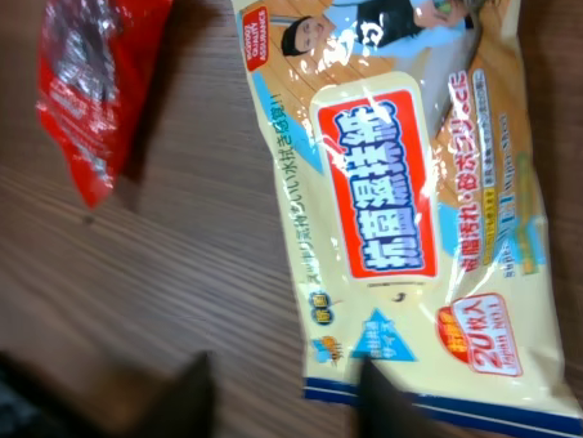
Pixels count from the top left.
Q: What's the camera's distance to the surface at x=135, y=326? Give it in cm.
A: 33.7 centimeters
Q: What's the camera's distance to the surface at x=502, y=351? Give it in cm.
A: 18.6 centimeters
Q: What's the camera's distance to the surface at x=102, y=272? Give it in cm.
A: 34.7 centimeters
Q: What's the camera's distance to the surface at x=236, y=66? Give it in cm.
A: 25.0 centimeters
